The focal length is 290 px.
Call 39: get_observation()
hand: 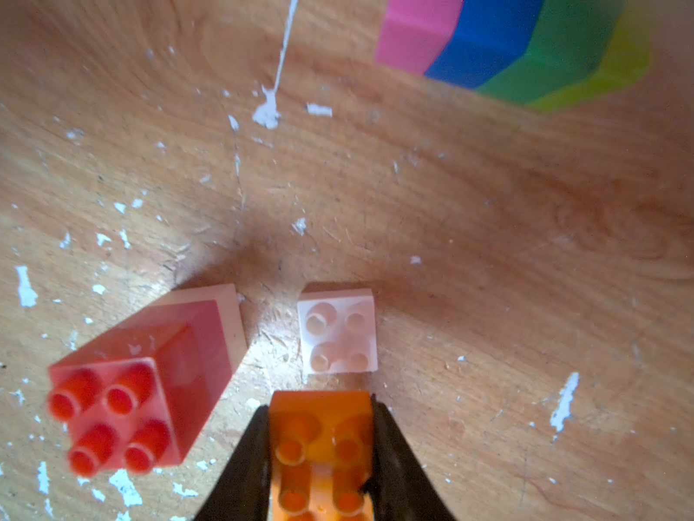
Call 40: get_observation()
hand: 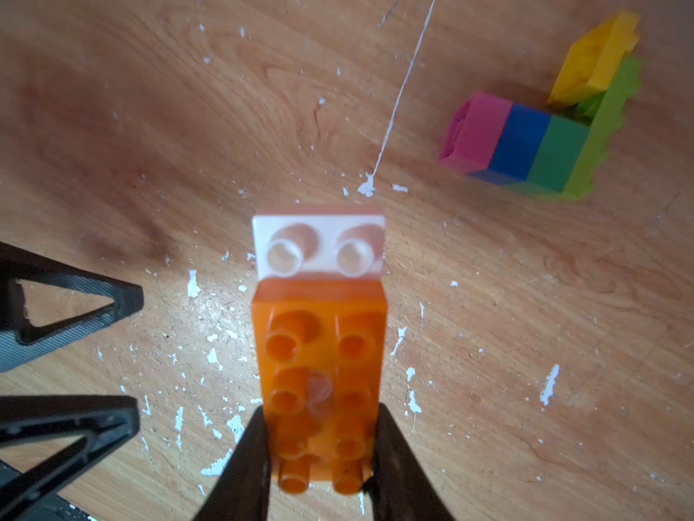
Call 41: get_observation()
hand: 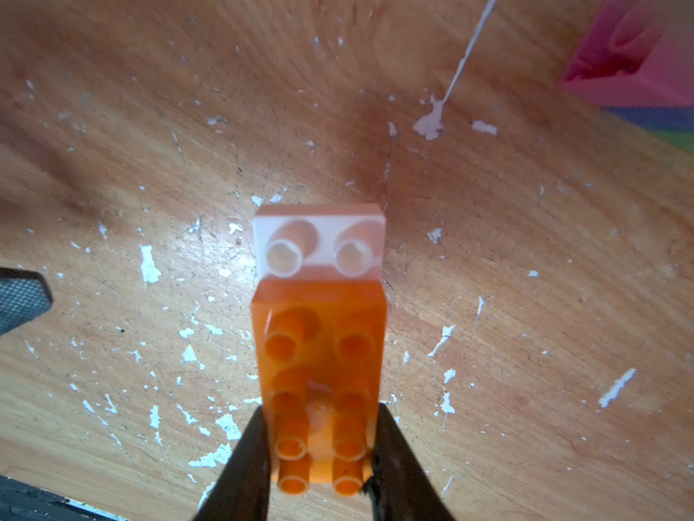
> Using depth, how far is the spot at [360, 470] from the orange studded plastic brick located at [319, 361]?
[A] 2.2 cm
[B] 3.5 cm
B
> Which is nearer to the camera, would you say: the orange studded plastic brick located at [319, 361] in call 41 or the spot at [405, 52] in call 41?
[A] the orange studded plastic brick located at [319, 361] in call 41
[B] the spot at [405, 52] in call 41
A
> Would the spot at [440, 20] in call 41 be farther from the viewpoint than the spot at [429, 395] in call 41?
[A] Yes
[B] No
B
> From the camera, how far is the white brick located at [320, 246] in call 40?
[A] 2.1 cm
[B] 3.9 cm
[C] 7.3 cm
C
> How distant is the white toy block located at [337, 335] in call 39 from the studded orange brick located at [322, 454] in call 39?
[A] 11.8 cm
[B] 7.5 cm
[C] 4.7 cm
C
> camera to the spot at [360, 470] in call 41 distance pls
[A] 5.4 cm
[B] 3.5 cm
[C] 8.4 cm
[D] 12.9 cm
C
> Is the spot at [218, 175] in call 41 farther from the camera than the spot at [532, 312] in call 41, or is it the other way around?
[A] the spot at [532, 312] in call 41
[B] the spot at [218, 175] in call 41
A
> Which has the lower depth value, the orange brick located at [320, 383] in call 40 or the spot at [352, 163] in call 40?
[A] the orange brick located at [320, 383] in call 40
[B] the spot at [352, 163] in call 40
A
